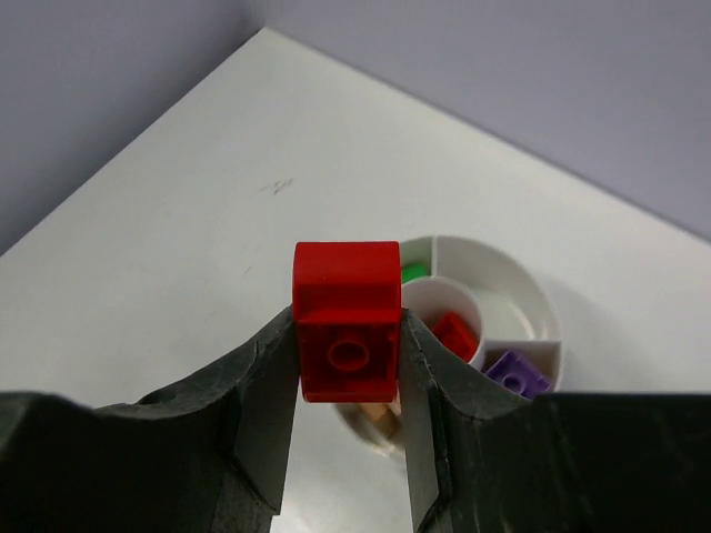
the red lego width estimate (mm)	31
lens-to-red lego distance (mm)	125
